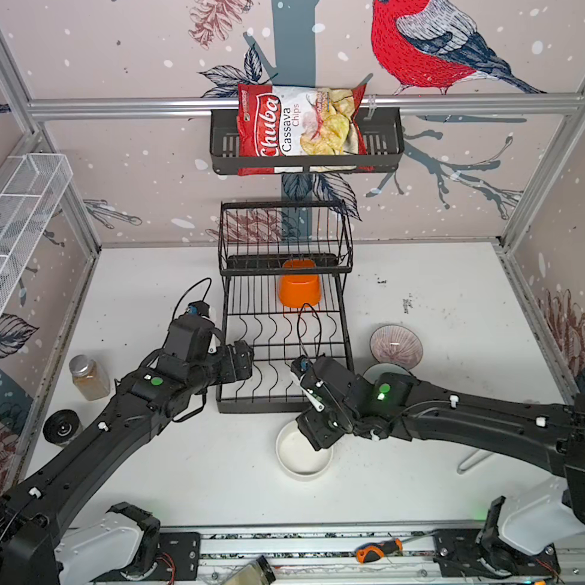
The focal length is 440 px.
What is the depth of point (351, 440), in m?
0.881
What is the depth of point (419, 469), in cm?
84.2
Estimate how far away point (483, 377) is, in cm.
96.9
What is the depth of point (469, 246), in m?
1.226
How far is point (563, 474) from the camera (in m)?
0.428
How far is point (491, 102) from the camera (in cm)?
93.3
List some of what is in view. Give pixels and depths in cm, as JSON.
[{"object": "small jar with brown contents", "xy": [87, 376], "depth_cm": 87.2}, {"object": "red cassava chips bag", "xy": [282, 130], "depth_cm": 88.8}, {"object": "orange handled screwdriver", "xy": [373, 552], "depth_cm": 73.5}]
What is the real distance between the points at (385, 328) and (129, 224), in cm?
74.9
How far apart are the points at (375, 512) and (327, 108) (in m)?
0.775
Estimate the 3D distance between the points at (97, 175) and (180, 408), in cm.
73.0
